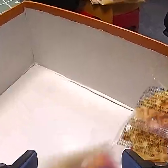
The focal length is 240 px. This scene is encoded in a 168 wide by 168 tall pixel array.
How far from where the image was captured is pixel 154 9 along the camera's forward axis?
6.444 feet

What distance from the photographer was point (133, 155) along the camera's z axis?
5.06 inches

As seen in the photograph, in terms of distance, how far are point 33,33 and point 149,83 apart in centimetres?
17.3

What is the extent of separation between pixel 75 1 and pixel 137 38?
1.138ft

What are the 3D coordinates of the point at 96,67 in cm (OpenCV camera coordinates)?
(1.5, -2.1, 29.6)

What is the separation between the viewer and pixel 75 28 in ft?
0.90

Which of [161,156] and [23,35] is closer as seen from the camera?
[161,156]

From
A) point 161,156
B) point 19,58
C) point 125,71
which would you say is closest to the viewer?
point 161,156

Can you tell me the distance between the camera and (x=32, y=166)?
0.409 feet

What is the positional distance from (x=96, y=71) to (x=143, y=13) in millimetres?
1780

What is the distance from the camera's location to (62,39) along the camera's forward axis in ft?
0.98

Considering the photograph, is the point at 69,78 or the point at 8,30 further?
the point at 69,78

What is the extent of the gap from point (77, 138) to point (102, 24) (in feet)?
0.45

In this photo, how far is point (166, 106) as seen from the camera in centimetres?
18.9

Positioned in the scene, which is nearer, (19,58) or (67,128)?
(67,128)

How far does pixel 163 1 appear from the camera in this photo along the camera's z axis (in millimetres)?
2092

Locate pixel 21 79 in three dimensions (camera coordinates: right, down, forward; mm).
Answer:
(-94, -8, 346)

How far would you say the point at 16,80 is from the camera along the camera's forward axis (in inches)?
13.52

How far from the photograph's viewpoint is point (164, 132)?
0.18 m

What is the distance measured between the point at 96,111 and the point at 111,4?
64.3cm

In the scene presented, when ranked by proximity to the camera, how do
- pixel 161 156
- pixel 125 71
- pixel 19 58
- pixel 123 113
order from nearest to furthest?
pixel 161 156 → pixel 125 71 → pixel 123 113 → pixel 19 58

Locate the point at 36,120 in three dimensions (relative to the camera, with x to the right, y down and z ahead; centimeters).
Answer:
(-6.1, 4.6, 29.5)

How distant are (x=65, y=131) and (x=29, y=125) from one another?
4.7 centimetres
